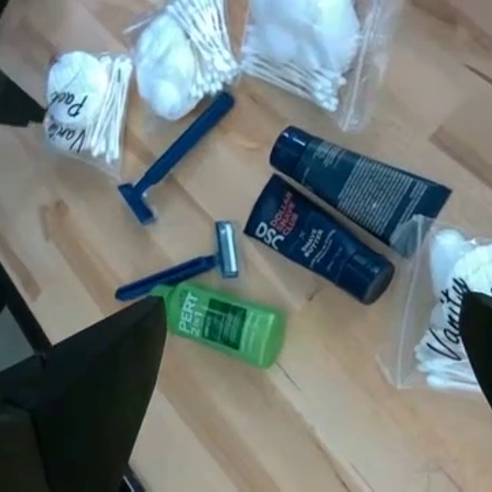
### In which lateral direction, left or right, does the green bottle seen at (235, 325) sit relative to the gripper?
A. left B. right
A

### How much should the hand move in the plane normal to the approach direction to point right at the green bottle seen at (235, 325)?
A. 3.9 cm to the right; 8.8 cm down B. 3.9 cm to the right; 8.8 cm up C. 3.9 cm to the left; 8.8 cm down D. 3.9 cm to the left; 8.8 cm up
C

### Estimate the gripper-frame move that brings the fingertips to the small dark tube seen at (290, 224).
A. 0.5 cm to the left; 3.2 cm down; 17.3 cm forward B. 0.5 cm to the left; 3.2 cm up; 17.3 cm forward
A

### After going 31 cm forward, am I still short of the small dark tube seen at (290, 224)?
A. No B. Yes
A

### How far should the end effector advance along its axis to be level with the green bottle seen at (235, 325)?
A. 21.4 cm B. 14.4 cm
B

